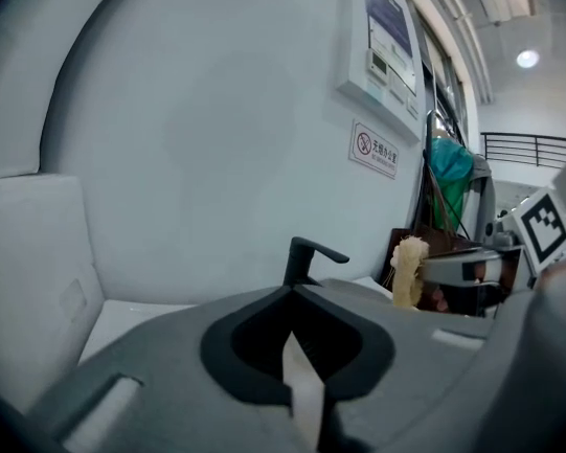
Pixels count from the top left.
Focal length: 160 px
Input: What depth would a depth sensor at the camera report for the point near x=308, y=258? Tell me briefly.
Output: Maybe 25.6 centimeters.
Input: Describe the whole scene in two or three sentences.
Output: A smooth grey surface with a black part in its middle fills the lower area, in front of a pale wall. The wall carries a small sign and a panel higher up. To the right are bags, a pale yellowish object, a black-and-white square marker, and a railing under a bright ceiling light.
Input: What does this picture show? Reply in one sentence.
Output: It is a close, wide-angle view over a grey and black object toward a pale wall with a no-smoking sign, with assorted items and a black-and-white square marker on the right.
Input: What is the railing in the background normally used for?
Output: Keeping people from falling
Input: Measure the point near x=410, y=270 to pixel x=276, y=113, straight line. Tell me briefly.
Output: approx 34.8 centimeters
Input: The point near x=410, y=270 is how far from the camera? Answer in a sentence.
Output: That's 15.4 centimeters.
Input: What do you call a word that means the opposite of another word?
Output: An antonym
